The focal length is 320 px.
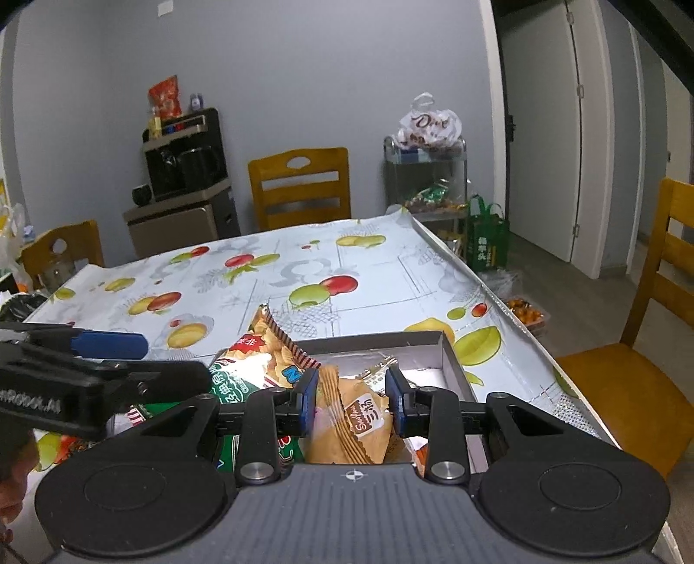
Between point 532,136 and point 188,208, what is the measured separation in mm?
2430

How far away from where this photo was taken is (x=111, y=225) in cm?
139.0

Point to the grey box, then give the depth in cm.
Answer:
(453, 360), 22.7 cm

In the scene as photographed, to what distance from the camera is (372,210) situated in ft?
5.020

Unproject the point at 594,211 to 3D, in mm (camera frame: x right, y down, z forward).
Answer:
(1632, -588, 1698)

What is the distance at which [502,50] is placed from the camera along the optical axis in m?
1.916

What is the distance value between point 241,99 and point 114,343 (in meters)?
1.443

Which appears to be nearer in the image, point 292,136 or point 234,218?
point 292,136

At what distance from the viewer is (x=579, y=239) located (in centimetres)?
192.1

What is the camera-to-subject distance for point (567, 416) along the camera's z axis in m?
0.175

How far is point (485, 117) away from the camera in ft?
4.382

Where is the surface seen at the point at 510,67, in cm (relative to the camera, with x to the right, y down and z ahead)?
(128.9, -189.2, 193.4)

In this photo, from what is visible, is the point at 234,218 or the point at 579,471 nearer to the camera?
the point at 579,471

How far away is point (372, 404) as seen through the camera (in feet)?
0.398

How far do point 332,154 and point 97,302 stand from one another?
1.049m

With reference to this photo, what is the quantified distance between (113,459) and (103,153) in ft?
6.278

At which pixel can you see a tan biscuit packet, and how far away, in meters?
(352, 427), 0.113 meters

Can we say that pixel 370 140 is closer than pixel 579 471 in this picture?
No

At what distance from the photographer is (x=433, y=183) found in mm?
1391
